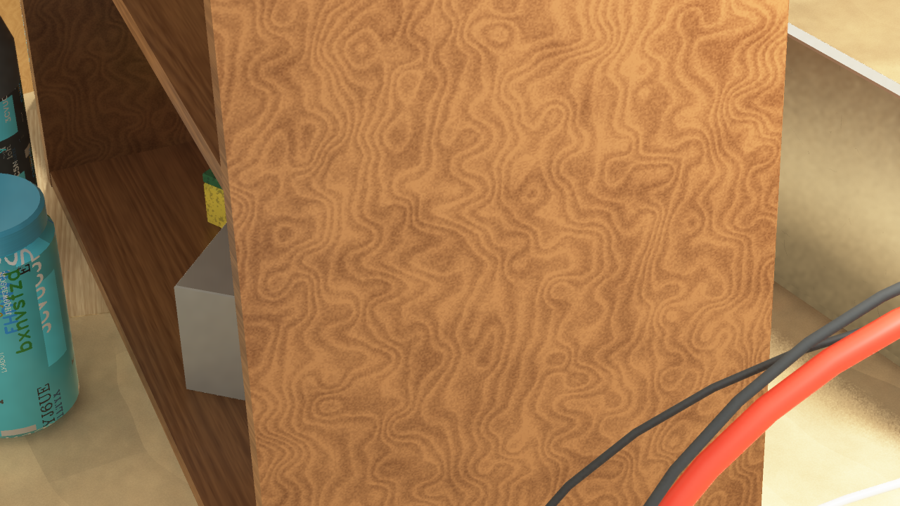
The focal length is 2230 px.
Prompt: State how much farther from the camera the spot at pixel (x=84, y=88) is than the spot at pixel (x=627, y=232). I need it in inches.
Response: around 16.3 inches

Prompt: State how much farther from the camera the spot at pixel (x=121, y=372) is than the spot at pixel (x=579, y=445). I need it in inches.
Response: around 8.7 inches

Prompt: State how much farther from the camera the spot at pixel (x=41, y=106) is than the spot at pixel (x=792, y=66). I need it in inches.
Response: around 9.4 inches

